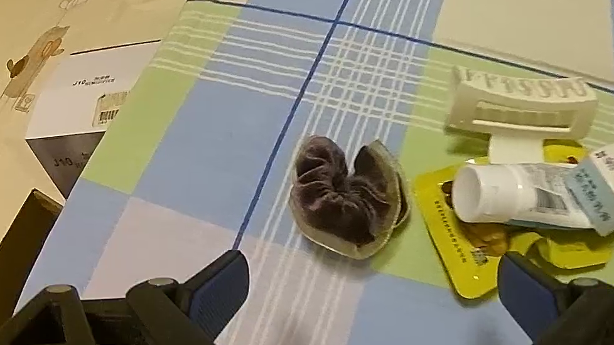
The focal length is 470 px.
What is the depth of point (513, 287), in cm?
12.3
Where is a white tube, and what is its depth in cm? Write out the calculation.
Pixel: (518, 194)
Edges: (521, 225), (523, 164)
Size in pixels = sqrt((523 - 521)**2 + (225 - 164)**2) = 61 px
True size ~ 3.0 cm
Depth = focal length * true size / size in pixels = 470 * 3.0 / 61 = 23.1 cm
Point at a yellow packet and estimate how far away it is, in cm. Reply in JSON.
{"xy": [465, 249], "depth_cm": 23.3}
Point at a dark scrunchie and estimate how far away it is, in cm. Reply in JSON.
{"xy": [346, 202], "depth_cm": 22.2}
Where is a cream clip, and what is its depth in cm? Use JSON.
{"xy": [518, 105], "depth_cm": 24.8}
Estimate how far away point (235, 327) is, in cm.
22.0
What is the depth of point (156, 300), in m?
0.09
